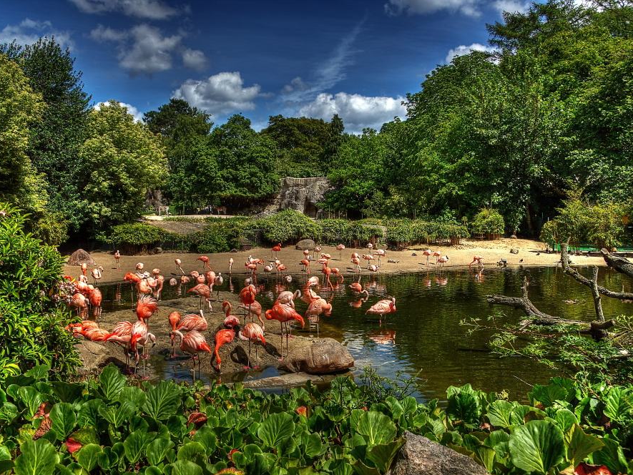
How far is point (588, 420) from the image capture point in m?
2.46

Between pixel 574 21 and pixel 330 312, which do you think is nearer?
pixel 330 312

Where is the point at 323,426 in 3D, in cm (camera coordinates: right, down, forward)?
(4, 113, 258)

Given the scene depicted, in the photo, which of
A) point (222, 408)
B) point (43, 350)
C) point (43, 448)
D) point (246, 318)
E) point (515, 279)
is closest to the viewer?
point (43, 448)

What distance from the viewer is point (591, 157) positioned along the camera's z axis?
73.1ft

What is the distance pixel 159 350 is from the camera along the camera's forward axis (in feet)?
24.8

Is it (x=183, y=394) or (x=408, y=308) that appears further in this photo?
(x=408, y=308)

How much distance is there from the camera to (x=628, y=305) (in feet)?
34.1

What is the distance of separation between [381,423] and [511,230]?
27.7 meters

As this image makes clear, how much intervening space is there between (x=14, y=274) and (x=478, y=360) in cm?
637

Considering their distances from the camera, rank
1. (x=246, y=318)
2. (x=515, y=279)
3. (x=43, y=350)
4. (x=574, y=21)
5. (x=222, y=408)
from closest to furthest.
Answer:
(x=222, y=408), (x=43, y=350), (x=246, y=318), (x=515, y=279), (x=574, y=21)

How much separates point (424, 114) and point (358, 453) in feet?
115

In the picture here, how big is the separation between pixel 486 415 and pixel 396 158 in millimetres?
32791

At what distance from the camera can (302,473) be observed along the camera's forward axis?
1882mm

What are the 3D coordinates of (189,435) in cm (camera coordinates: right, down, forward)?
(-73, 113, 244)

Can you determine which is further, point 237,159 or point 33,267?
point 237,159

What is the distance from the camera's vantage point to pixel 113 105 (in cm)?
2755

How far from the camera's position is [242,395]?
3.09m

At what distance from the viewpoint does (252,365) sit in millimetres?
6967

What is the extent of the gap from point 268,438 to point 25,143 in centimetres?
1670

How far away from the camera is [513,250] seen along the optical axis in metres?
21.9

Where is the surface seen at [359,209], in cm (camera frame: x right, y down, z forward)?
(349, -231, 3546)

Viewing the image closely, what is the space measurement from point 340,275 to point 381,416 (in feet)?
44.8
